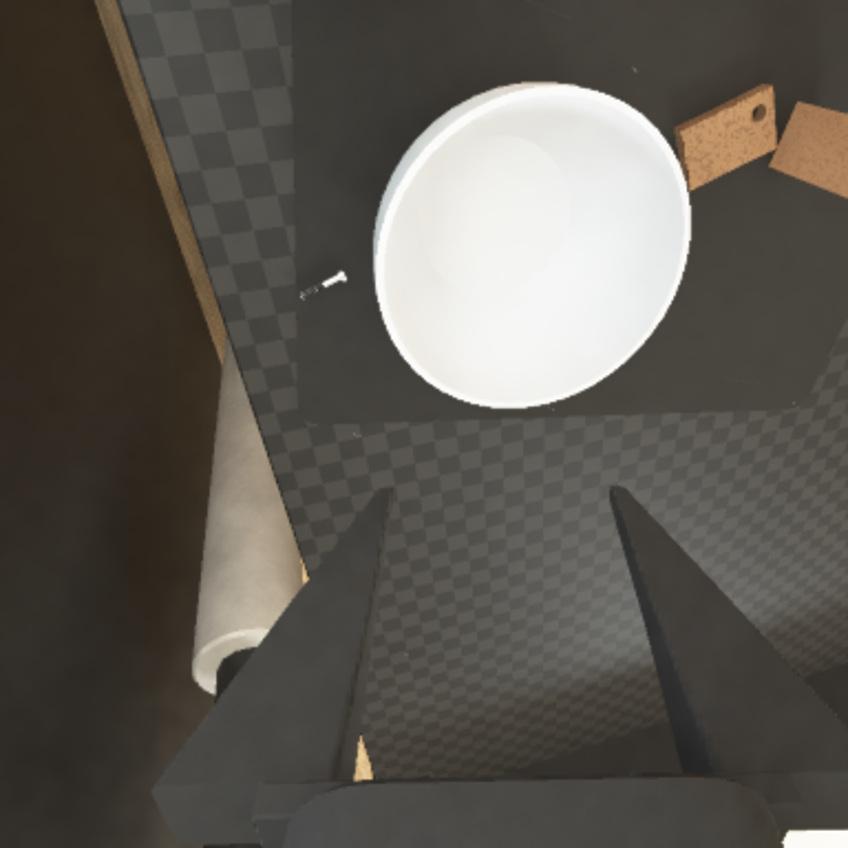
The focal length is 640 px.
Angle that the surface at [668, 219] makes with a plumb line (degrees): 5
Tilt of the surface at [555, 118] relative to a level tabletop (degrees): 58
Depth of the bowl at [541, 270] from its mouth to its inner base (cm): 8
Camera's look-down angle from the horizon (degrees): 53
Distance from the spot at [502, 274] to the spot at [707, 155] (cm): 14
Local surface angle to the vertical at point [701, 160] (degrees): 90
